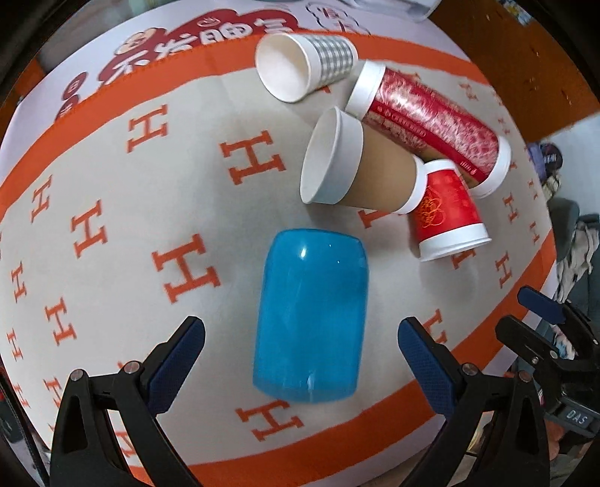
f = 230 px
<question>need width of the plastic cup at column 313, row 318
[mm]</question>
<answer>My estimate is 76 millimetres.</answer>
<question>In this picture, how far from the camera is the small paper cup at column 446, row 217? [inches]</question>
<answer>I'd estimate 6.5 inches.</answer>
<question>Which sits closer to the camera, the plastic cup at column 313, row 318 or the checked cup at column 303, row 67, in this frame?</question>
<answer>The plastic cup is nearer the lens.</answer>
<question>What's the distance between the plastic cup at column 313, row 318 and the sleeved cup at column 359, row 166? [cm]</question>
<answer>I'd say 10.5 centimetres.</answer>
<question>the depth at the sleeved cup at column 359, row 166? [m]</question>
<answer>Roughly 0.145 metres from the viewpoint.</answer>
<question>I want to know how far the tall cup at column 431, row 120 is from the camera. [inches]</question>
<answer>Depth: 6.3 inches.</answer>
